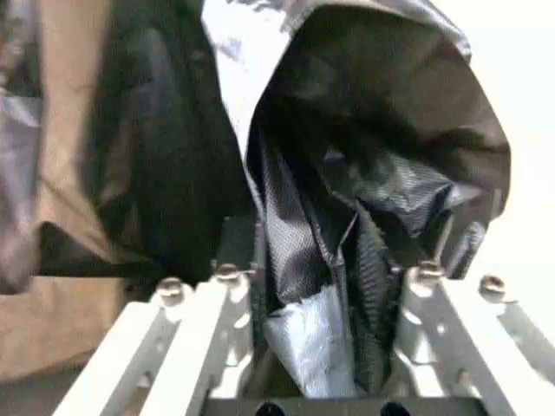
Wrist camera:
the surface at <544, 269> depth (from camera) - 23.5 centimetres.
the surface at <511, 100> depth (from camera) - 19.6 centimetres.
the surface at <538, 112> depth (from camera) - 19.7 centimetres.
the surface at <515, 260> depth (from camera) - 23.6 centimetres.
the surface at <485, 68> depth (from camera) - 19.2 centimetres.
